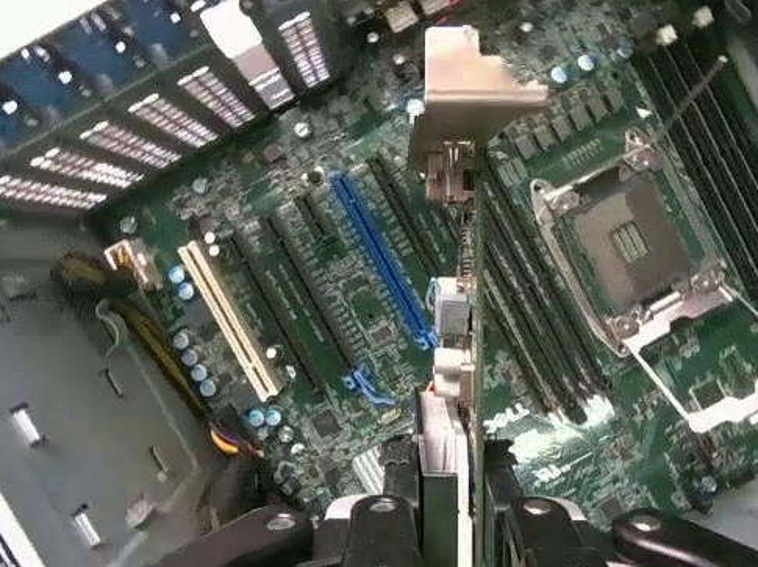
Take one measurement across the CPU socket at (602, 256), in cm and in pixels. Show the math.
Actual span ≈ 6.5 cm
Edges: (562, 277), (673, 219)
Apparent span = √((673 − 562)² + (277 − 219)²) = 125 px
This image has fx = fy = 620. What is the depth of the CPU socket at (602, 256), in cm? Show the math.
Depth = focal length × actual span ÷ apparent span = 620 × 6.5 ÷ 125 = 32.2 cm
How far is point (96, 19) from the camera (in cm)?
18.5
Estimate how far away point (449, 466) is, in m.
0.138
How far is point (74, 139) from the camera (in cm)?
21.8
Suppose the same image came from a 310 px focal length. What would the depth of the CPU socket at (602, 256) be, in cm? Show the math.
Depth = focal length × actual span ÷ apparent span = 310 × 6.5 ÷ 125 = 16.1 cm
